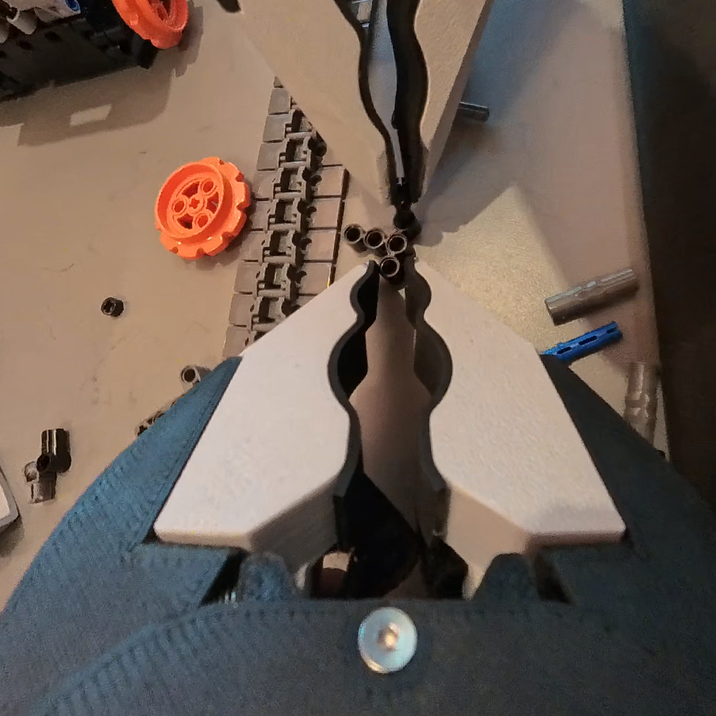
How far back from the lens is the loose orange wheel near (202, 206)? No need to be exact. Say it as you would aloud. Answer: seventeen centimetres
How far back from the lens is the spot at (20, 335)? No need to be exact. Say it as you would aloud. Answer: twenty-two centimetres
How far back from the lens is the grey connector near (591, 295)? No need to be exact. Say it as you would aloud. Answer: twelve centimetres
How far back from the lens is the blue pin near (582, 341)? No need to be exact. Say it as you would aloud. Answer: twelve centimetres
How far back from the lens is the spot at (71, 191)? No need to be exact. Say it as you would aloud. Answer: twenty-two centimetres
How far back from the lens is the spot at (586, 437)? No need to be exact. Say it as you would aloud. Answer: eight centimetres
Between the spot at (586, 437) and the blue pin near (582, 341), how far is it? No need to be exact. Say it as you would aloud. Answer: six centimetres
